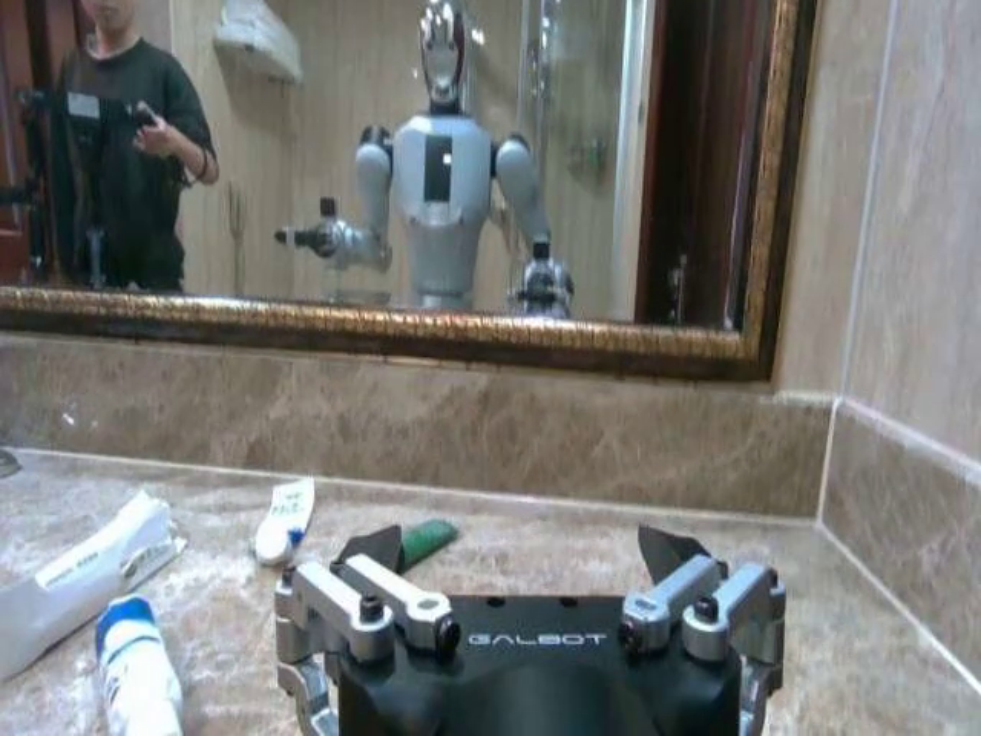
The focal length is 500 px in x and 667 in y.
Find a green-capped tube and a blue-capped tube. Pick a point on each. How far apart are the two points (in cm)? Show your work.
Green-capped tube: at (422, 537), depth ≈ 52.5 cm
Blue-capped tube: at (137, 661), depth ≈ 32.5 cm
Difference in the image plane ≈ 15.8 cm
Depth difference = 52.5 - 32.5 = 20.0 cm
Distance = √(difference in the image plane² + depth difference²) = √(15.8² + 20.0²) = 25.5 cm
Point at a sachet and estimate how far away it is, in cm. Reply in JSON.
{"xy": [77, 575], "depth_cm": 40.3}
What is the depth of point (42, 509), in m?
0.569
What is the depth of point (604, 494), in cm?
63.9
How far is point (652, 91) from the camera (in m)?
1.610
